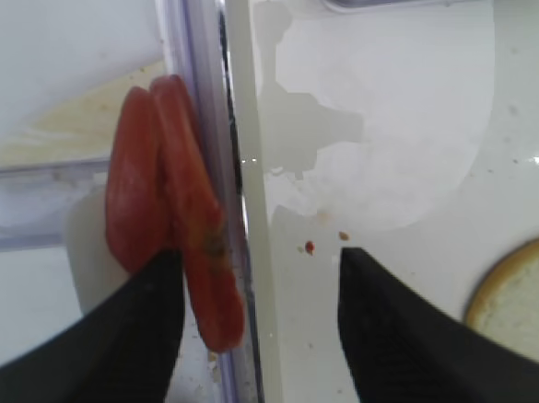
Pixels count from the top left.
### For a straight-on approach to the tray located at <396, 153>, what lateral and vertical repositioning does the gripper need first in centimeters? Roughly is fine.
Right 5 cm, up 1 cm

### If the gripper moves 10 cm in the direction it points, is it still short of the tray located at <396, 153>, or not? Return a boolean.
False

